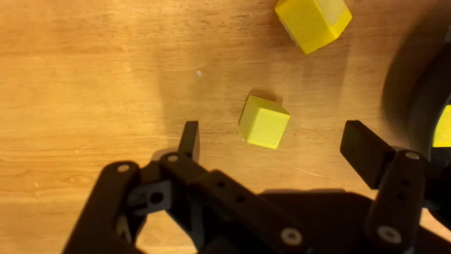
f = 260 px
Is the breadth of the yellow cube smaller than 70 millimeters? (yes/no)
Yes.
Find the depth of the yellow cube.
About 215 millimeters.
